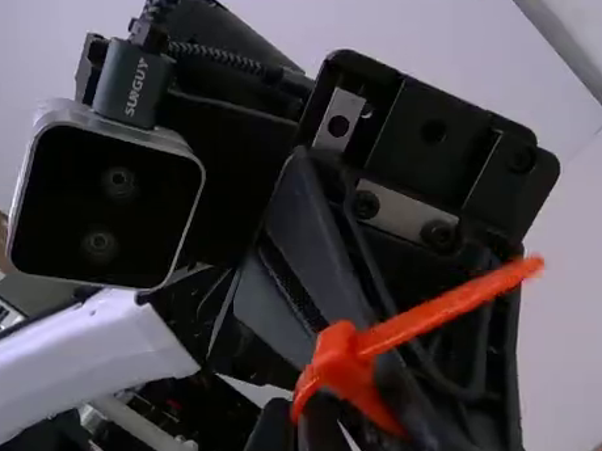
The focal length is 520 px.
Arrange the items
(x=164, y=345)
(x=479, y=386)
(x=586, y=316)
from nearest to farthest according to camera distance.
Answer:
(x=479, y=386)
(x=164, y=345)
(x=586, y=316)

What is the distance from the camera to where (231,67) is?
191mm

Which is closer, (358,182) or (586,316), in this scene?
(358,182)

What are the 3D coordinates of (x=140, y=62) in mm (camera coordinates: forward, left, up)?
(124, 39, 39)

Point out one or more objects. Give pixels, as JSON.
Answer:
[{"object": "tie", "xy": [398, 333]}]

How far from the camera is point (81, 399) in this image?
0.292 meters

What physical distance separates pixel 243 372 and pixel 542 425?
511 mm

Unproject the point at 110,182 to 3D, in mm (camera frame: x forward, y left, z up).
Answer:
(125, 46, 10)

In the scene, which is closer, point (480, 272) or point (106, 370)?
point (480, 272)

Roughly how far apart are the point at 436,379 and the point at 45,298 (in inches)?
68.27

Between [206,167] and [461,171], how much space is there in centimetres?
7.1

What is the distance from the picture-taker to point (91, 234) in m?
0.128

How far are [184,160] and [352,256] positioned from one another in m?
0.051

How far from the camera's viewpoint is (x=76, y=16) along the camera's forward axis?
0.724 m

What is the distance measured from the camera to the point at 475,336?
0.101 m

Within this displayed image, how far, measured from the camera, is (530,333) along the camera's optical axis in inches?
25.58

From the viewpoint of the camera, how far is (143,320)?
253 mm

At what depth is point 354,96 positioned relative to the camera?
13.9cm
